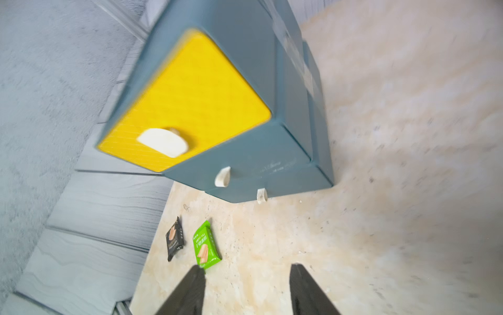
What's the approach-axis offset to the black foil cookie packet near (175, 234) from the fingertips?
around 0.228m
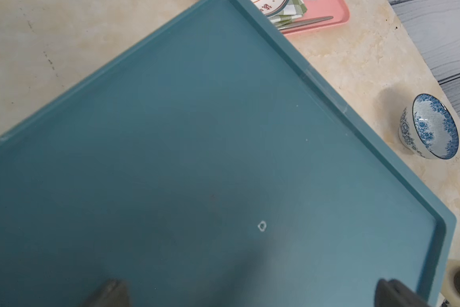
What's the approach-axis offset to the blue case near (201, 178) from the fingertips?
around 0.039m
